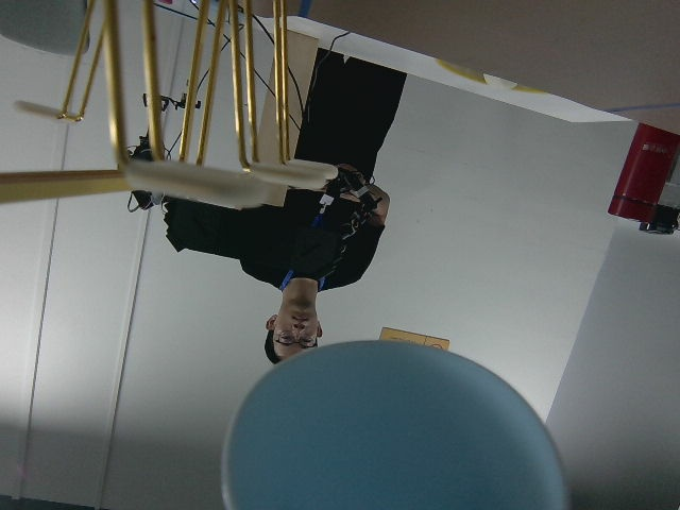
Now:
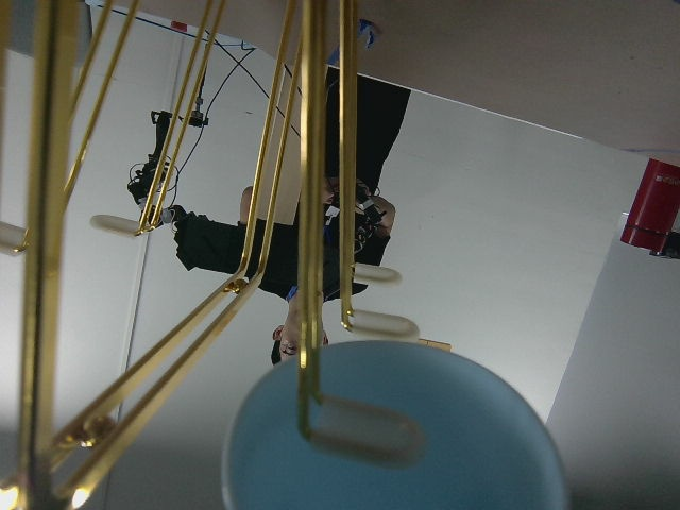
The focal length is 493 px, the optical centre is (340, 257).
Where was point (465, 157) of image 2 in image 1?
[465, 152]
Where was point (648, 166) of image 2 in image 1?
[637, 131]
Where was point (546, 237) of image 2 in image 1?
[546, 233]
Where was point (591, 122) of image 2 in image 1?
[568, 73]
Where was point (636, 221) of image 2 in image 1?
[624, 191]
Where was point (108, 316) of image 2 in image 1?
[106, 307]
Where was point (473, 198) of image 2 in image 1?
[472, 192]
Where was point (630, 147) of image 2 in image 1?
[612, 106]
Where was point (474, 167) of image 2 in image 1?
[473, 161]
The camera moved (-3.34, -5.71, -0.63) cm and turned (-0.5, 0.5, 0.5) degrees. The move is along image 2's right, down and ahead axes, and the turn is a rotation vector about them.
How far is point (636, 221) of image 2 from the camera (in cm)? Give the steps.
Match in image 1: (624, 191)
Lens distortion: small
With the camera's turn undone = (624, 191) rotated by (0.5, -0.5, -0.5) degrees = (618, 185)
Parallax in y = 185 - 221 = -36 px
Pixels from centre = 185 - 257 = -72 px
Depth = (focal length * move down - pixels from centre * move ahead) / parallax = (493 * (-5.71) - (-72) * (-0.63)) / (-36) = (-2815.03 - 45.36) / (-36) = -2860.39 / (-36) = 79.5 cm
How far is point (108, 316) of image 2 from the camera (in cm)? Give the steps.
Match in image 1: (106, 307)
Lens distortion: small
With the camera's turn undone = (106, 307) rotated by (0.5, -0.5, -0.5) degrees = (101, 305)
Parallax in y = 305 - 316 = -11 px
Pixels from centre = 305 - 257 = 48 px
Depth = (focal length * move down - pixels from centre * move ahead) / parallax = (493 * (-5.71) - 48 * (-0.63)) / (-11) = (-2815.03 - (-30.24)) / (-11) = -2784.79 / (-11) = 253.2 cm
